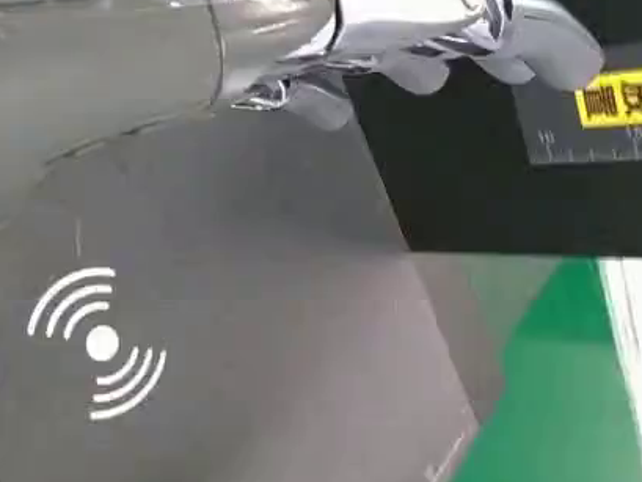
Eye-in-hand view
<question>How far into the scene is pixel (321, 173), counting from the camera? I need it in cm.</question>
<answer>Estimated at 32.4 cm.</answer>
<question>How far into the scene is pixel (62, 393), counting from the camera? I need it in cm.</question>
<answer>Estimated at 23.7 cm.</answer>
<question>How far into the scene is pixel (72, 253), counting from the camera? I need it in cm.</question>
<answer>Estimated at 23.9 cm.</answer>
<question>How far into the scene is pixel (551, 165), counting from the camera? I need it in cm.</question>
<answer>Estimated at 27.8 cm.</answer>
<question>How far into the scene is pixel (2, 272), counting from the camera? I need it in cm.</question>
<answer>Estimated at 22.4 cm.</answer>
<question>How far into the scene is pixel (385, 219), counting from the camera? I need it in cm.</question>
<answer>Estimated at 35.8 cm.</answer>
